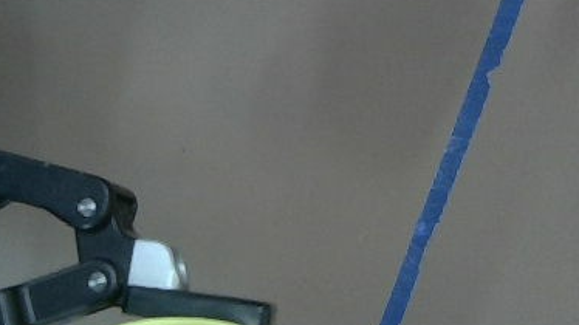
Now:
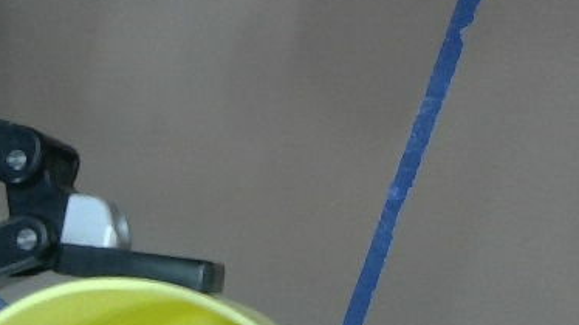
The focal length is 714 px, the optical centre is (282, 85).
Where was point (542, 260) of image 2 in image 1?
[566, 297]
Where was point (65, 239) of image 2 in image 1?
[132, 281]
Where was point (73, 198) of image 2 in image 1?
[138, 244]
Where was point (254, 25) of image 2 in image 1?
[283, 62]
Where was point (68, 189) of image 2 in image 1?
[132, 233]
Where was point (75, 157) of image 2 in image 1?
[133, 200]
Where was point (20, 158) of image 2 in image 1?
[90, 206]
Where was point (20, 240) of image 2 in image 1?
[92, 283]
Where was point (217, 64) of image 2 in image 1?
[246, 98]
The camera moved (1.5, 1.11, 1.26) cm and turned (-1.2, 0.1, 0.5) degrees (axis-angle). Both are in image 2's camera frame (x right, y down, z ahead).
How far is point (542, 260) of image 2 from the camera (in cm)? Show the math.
Match in image 1: (566, 297)
Lens distortion: small
Without the rotation = (566, 297) rotated by (1.2, -0.1, -0.5) degrees = (565, 278)
Shift in x = 565 - 542 = 23 px
Pixels from centre = 565 - 282 = 283 px
Depth = (focal length * move right - pixels from centre * move ahead) / shift = (714 * 1.5 - 283 * 1.26) / 23 = (1071 - 356.58) / 23 = 714.42 / 23 = 31.1 cm
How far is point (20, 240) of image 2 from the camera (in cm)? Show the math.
Match in image 1: (92, 283)
Lens distortion: small
Without the rotation = (92, 283) rotated by (1.2, -0.1, -0.5) degrees = (93, 269)
Shift in x = 93 - 20 = 73 px
Pixels from centre = 93 - 282 = -189 px
Depth = (focal length * move right - pixels from centre * move ahead) / shift = (714 * 1.5 - (-189) * 1.26) / 73 = (1071 - (-238.14)) / 73 = 1309.14 / 73 = 17.9 cm
